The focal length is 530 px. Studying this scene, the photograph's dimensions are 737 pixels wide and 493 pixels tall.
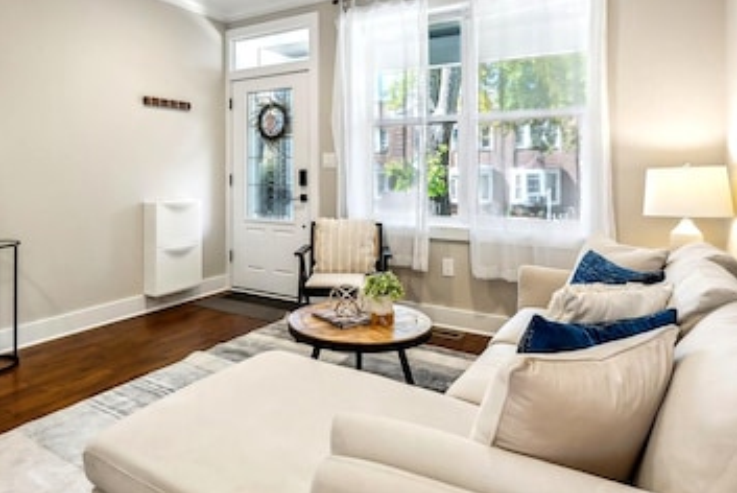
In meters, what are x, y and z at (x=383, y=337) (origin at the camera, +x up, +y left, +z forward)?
(-0.38, -0.04, 2.46)

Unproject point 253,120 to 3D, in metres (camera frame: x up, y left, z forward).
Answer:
(1.19, 1.09, 4.76)

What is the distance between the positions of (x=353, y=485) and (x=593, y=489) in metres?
0.41

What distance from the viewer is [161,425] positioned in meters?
1.48

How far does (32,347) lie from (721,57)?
177 inches

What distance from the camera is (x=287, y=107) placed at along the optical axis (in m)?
4.55

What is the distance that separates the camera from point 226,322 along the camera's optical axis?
403 centimetres

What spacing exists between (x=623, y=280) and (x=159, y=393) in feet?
7.34

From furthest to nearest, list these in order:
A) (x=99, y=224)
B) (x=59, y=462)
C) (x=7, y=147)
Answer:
(x=99, y=224) → (x=7, y=147) → (x=59, y=462)

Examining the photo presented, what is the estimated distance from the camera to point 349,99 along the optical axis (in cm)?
410

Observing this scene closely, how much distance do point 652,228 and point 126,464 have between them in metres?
3.15

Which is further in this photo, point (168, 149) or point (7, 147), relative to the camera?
point (168, 149)

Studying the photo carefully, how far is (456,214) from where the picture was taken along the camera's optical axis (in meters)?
3.97

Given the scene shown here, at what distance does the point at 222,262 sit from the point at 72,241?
1.60 metres

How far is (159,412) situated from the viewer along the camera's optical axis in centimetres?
154

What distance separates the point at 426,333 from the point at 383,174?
186 centimetres

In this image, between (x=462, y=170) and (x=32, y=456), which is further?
(x=462, y=170)

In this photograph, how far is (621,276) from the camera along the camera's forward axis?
2.34 meters

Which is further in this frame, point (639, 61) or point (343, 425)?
point (639, 61)

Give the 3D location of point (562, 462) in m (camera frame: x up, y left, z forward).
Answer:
(-0.39, -0.35, 1.11)

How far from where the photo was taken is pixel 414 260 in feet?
13.3

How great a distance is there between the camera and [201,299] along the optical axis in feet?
15.4

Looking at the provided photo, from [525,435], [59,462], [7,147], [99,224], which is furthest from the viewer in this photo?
[99,224]
